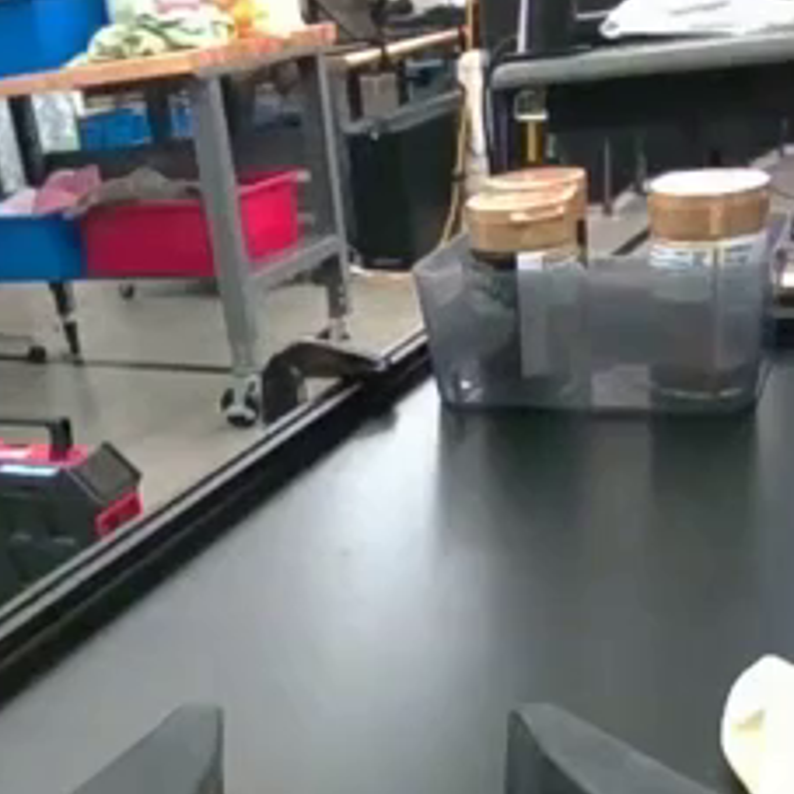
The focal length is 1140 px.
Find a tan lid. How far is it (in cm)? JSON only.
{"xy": [711, 204], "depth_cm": 56.6}
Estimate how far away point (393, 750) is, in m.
0.382
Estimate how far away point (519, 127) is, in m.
1.137
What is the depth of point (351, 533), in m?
0.541
